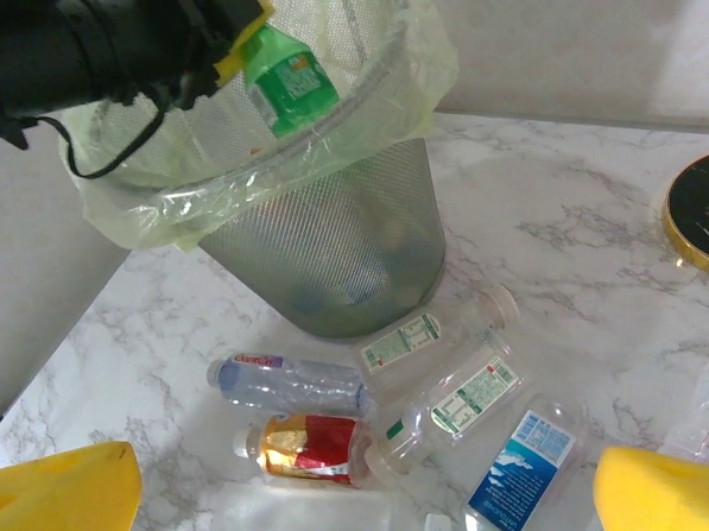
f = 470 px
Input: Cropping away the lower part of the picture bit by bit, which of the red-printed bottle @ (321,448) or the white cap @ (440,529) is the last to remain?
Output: the red-printed bottle
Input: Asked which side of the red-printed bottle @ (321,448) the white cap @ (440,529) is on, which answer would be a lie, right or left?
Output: left
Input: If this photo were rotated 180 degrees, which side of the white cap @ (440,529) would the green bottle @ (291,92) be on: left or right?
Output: right
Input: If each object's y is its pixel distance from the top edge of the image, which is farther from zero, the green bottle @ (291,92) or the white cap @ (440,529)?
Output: the white cap
